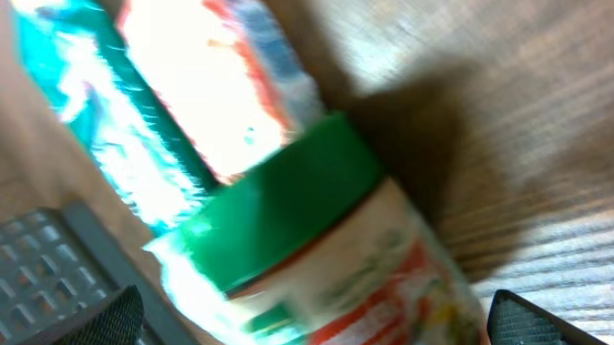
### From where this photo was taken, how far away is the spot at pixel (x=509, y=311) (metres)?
About 0.084 metres.

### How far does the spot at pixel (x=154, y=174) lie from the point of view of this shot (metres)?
About 0.221 metres.

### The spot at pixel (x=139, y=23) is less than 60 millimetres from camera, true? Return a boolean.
False

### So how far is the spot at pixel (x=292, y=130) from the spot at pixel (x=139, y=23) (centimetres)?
About 7.7 centimetres.

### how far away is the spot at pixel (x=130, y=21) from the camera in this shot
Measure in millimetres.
About 141 millimetres.

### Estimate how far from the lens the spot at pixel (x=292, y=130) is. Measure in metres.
About 0.115 metres.

